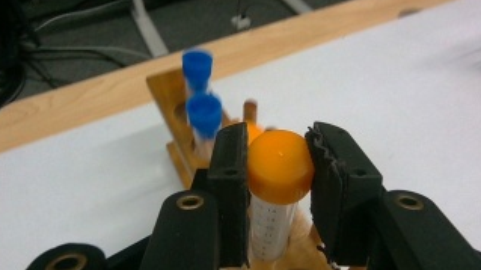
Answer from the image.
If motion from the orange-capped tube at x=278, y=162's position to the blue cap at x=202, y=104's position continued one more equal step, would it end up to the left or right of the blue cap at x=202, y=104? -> Left
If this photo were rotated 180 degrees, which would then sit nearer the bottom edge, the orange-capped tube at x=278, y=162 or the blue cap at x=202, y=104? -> The blue cap
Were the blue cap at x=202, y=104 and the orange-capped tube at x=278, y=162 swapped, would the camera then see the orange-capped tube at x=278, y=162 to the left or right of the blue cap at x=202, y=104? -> Left
